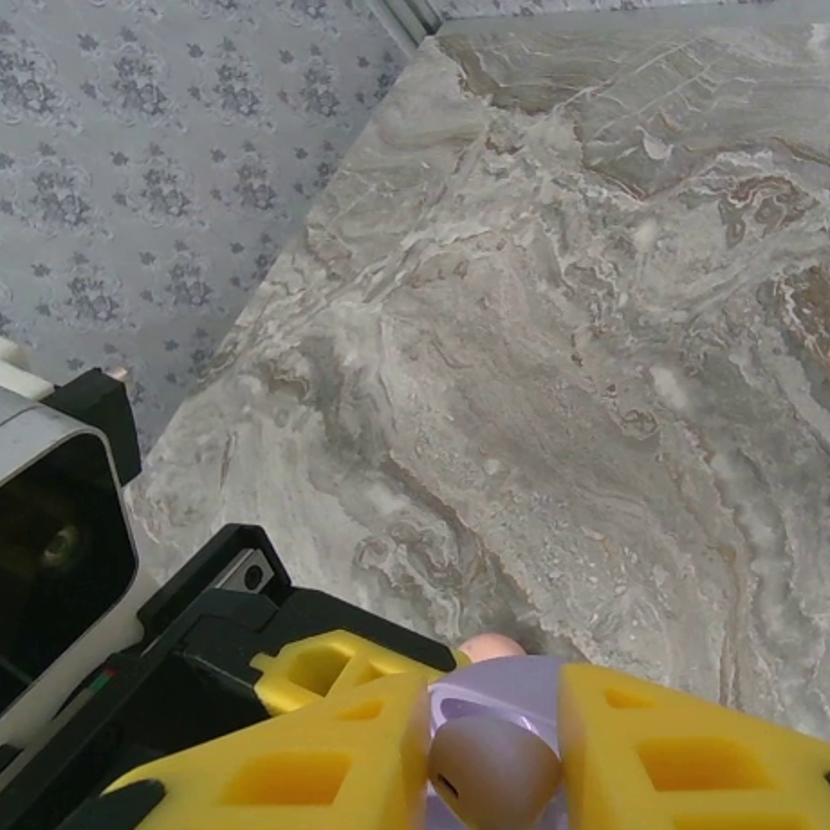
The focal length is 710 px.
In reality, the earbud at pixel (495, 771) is 0.017 meters wide.
